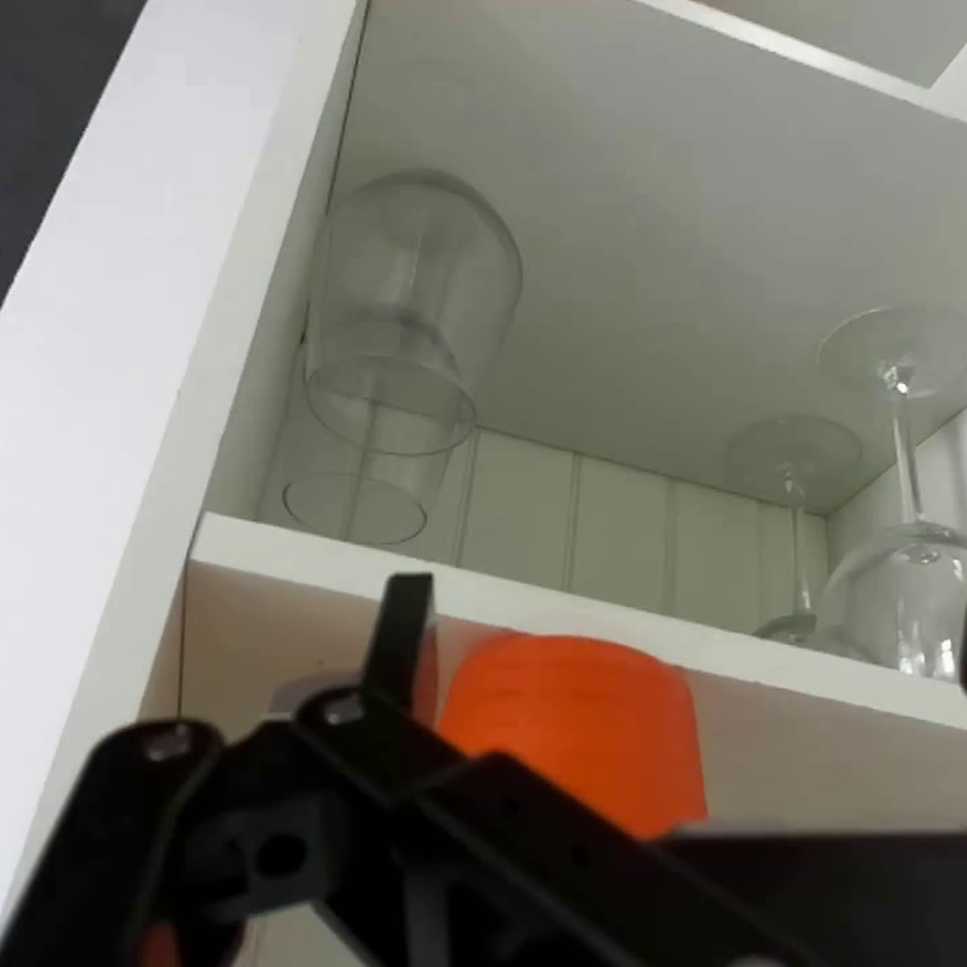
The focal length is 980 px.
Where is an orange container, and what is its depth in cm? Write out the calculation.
Location: (570, 703)
Endpoints: (465, 659), (701, 775)
Size in the image = √((701 - 465)² + (775 - 659)²) = 263 px
True size ≈ 5.8 cm
Distance = focal length × true size / size in the image = 980 × 5.8 / 263 = 21.6 cm
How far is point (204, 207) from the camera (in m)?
0.654
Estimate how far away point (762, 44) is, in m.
0.360
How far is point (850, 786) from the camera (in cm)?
29.4
